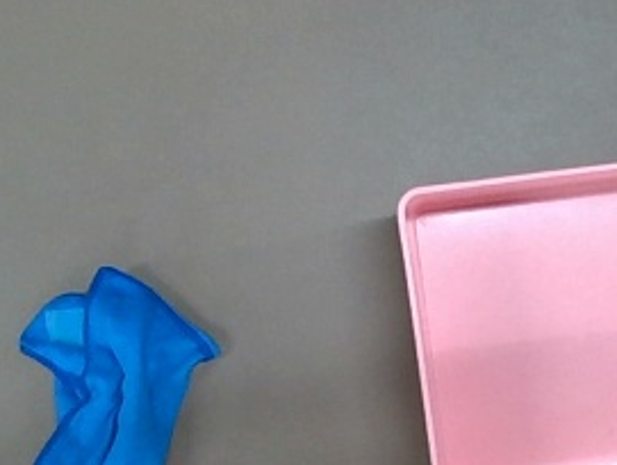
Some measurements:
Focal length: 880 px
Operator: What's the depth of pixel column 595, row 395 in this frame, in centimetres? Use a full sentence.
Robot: The z-distance from the camera to pixel column 595, row 395 is 60.5 centimetres.
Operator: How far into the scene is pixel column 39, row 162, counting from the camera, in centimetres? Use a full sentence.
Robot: Pixel column 39, row 162 appears at a camera distance of 65.1 centimetres.
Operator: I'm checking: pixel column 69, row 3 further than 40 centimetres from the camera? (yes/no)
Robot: yes
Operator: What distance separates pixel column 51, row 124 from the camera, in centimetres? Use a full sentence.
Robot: The distance from the camera to pixel column 51, row 124 is 65.0 centimetres.
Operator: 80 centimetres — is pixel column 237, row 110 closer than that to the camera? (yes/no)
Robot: yes
